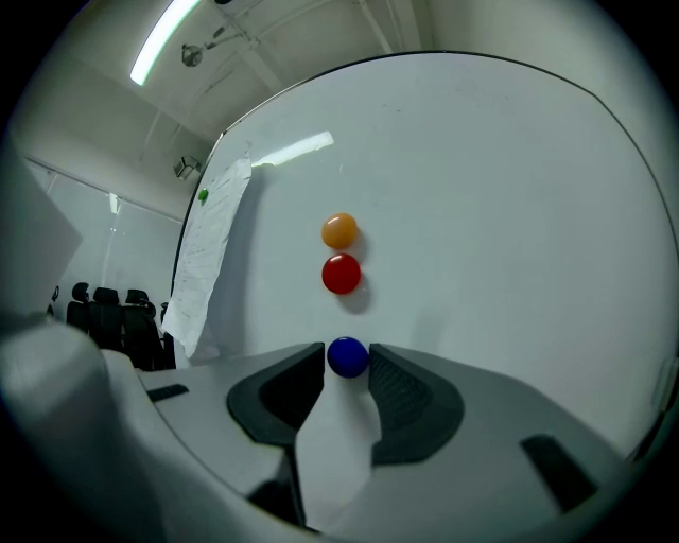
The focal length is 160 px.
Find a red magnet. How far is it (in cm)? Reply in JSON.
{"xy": [341, 274], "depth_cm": 11.1}
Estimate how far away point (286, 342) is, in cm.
12.8
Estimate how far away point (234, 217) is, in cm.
19.0
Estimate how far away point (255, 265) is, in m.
0.157
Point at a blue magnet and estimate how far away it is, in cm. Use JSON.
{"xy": [347, 356], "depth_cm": 10.8}
